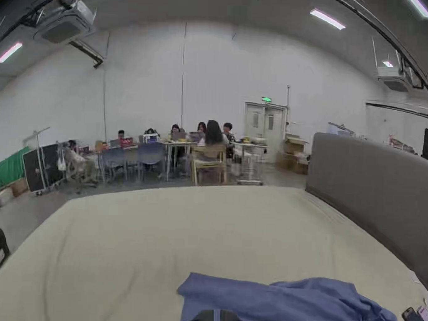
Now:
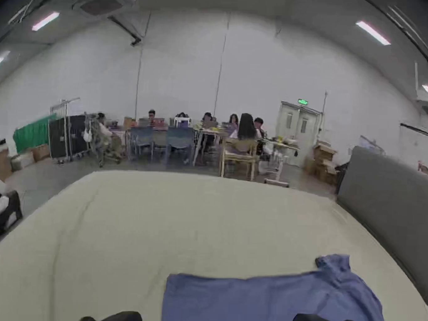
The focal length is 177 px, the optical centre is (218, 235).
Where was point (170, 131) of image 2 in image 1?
[140, 148]
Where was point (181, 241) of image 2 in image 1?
[155, 252]
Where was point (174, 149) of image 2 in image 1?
[147, 166]
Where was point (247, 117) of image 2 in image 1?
[213, 124]
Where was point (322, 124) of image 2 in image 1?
[289, 117]
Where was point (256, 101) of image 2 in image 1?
[220, 105]
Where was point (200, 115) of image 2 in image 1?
[168, 129]
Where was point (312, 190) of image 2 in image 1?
[287, 184]
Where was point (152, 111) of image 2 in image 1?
[121, 131]
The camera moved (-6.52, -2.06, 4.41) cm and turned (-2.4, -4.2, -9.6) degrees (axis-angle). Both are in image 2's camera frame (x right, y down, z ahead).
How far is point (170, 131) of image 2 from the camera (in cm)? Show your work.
Same point in image 1: (140, 148)
Lens distortion: too large to triangulate
Depth by eye ≈ 258.4 cm
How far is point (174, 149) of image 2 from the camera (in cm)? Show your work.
Same point in image 1: (147, 166)
Lens distortion: too large to triangulate
Depth by eye ≈ 422.9 cm
